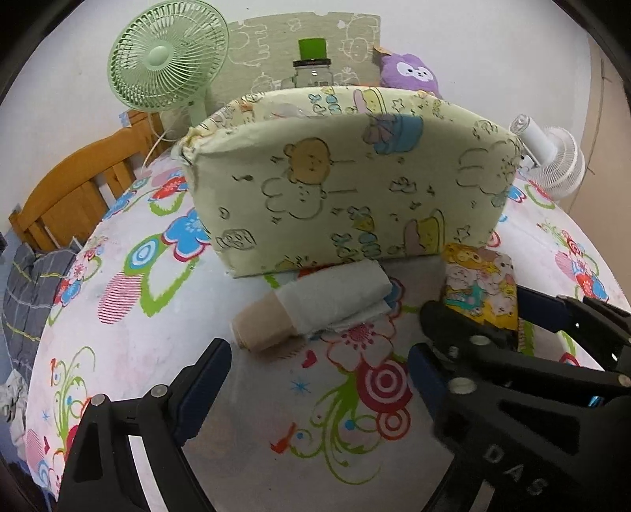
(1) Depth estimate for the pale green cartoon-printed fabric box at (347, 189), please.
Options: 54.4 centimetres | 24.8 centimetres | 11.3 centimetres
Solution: 11.3 centimetres
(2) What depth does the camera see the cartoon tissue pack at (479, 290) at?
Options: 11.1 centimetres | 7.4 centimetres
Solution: 11.1 centimetres
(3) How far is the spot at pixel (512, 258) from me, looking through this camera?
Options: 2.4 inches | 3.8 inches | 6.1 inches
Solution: 6.1 inches
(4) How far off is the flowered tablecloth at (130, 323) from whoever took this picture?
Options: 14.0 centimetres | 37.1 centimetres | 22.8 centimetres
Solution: 14.0 centimetres
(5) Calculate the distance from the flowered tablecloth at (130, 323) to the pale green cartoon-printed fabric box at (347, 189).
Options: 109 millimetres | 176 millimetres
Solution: 176 millimetres
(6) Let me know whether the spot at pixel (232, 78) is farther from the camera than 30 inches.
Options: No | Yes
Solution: No
